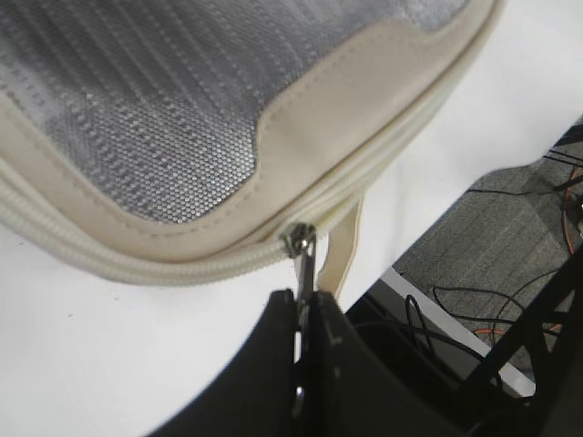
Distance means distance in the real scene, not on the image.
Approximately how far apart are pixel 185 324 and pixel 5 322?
0.092 metres

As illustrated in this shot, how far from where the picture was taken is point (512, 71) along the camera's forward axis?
1.135 feet

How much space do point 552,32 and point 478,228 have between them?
1271mm

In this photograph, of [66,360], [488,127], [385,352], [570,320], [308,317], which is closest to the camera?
[308,317]

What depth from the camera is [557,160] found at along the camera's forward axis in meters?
1.589

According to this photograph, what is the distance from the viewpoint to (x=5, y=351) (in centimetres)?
23.5

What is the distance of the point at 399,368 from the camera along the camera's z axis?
0.661 meters

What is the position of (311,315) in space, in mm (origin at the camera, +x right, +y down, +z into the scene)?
(5, 26, 103)

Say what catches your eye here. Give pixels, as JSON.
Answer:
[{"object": "cream zipper", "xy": [183, 264]}]

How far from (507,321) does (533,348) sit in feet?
3.861

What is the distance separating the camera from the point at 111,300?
251 millimetres

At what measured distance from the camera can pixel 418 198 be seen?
33.1 cm

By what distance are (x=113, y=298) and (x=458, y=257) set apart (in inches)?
55.74

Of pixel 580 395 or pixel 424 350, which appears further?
pixel 424 350

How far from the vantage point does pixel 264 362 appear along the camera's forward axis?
0.270ft

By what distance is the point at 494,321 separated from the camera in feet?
4.912

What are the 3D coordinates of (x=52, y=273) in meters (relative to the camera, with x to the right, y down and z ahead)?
(-0.128, 0.037, 0.241)

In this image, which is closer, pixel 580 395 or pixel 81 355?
pixel 81 355
